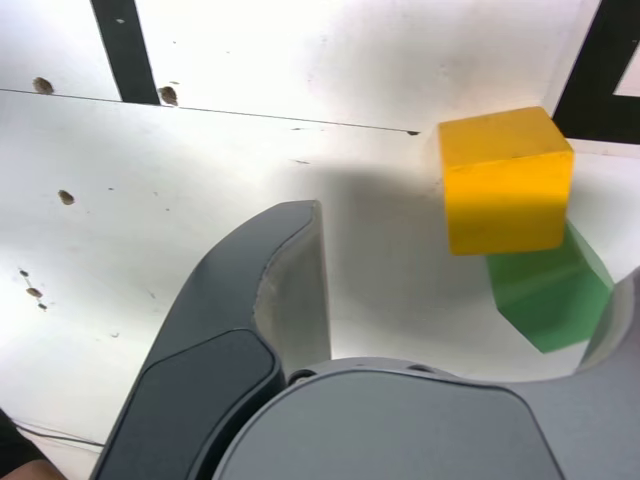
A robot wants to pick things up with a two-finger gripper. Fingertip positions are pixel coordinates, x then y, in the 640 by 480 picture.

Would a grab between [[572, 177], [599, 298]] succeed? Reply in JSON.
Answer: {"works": false, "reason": "finger_hits_object"}

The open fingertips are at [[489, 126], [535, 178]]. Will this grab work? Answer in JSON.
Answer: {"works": false, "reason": "too_narrow"}

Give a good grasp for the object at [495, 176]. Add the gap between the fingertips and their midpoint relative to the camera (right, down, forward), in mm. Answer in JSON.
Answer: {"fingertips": [[413, 180], [576, 158]], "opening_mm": 62, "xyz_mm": [72, -29, 160]}

